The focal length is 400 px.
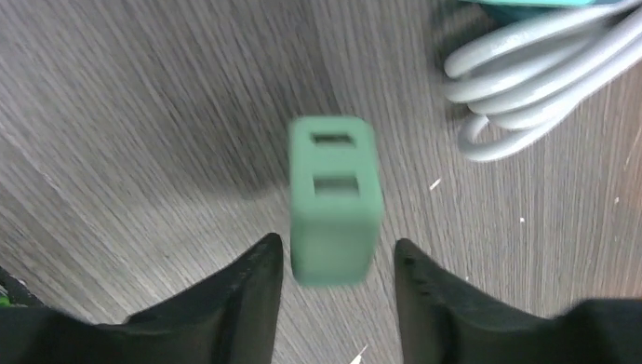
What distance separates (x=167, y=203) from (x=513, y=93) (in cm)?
13.0

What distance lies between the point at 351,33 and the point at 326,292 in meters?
0.12

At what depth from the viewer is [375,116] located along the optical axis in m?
0.16

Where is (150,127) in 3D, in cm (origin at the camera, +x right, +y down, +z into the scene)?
(-5.7, -1.8, 14.0)

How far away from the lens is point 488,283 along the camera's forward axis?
0.23 m

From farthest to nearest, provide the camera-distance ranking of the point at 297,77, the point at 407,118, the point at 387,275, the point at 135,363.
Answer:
1. the point at 387,275
2. the point at 407,118
3. the point at 297,77
4. the point at 135,363

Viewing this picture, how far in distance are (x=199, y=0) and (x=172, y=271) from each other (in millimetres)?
104

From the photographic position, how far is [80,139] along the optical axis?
135 millimetres

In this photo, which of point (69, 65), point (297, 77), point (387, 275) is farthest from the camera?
point (387, 275)

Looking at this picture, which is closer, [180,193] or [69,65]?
[69,65]

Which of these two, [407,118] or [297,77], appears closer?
[297,77]

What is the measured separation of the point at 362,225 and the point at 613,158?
186 millimetres

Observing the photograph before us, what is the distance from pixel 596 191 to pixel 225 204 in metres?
0.21

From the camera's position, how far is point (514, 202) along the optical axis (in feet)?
0.68

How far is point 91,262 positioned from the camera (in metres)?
0.16

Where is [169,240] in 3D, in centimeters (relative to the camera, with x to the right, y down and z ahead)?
(-6.0, 2.3, 16.1)

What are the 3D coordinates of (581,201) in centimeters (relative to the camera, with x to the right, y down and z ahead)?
(15.3, 1.1, 22.6)

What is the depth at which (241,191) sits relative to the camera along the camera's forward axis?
0.527ft

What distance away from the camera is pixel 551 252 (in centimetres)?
24.0

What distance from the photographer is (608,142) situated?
20.8 centimetres

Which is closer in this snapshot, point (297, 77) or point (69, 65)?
point (69, 65)

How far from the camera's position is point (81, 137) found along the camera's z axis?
135mm

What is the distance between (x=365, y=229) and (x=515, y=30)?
3.06 inches
